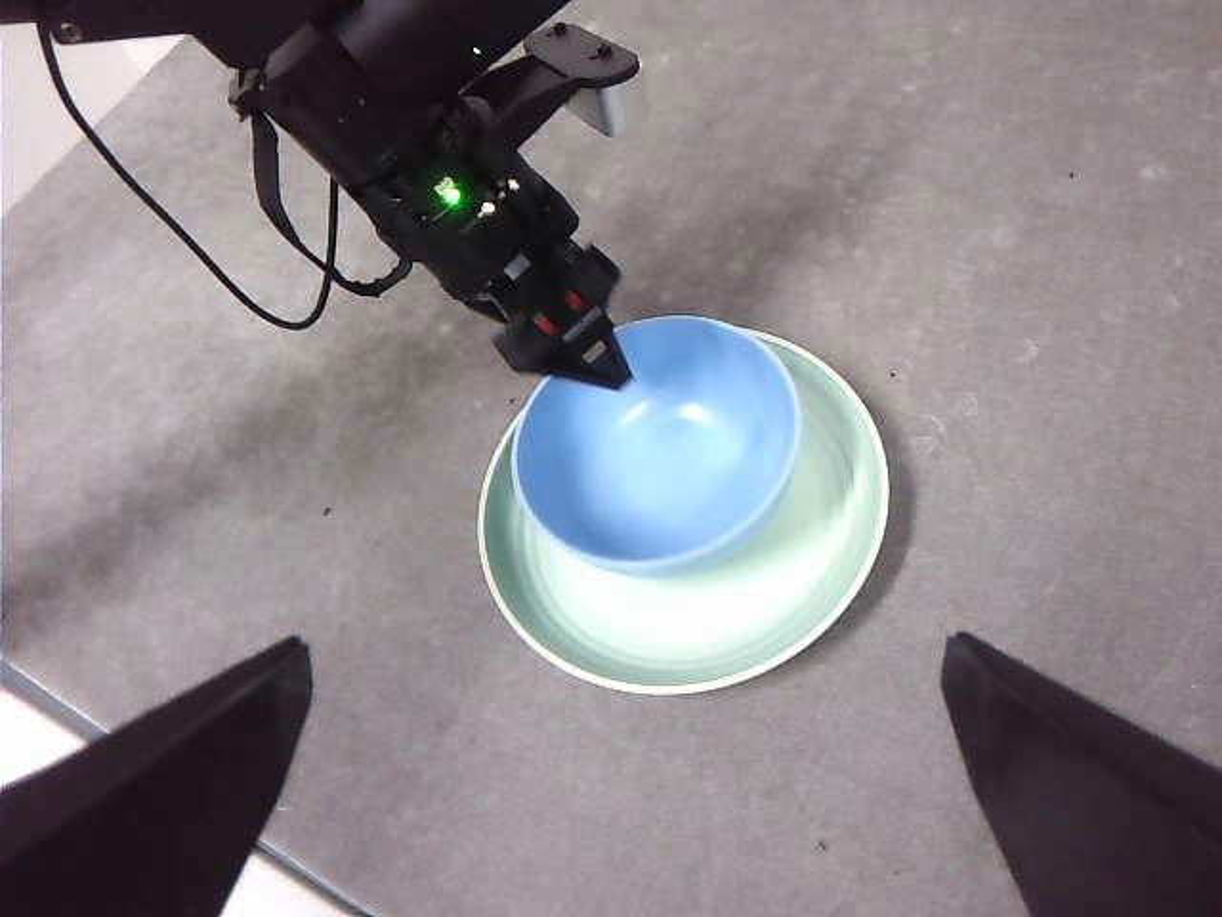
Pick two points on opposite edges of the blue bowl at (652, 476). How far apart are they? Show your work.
Actual span ≈ 13.5 cm
Opposite edges: (546, 529), (781, 363)
Apparent span = √((781 - 546)² + (529 - 363)²) = 288 px
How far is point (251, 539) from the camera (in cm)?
49.3
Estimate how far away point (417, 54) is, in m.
0.283
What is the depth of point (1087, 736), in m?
0.090
